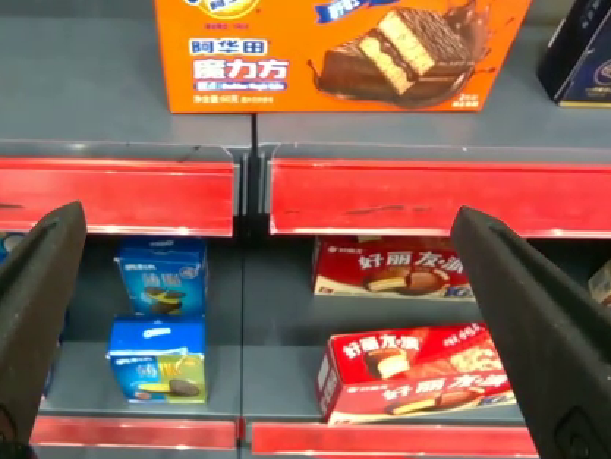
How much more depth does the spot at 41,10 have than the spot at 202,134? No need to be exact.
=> 7 centimeters
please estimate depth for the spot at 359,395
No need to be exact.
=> 48 centimeters
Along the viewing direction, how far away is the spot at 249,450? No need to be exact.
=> 59 centimeters
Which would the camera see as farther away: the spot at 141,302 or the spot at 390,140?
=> the spot at 141,302
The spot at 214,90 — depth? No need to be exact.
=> 25 centimeters
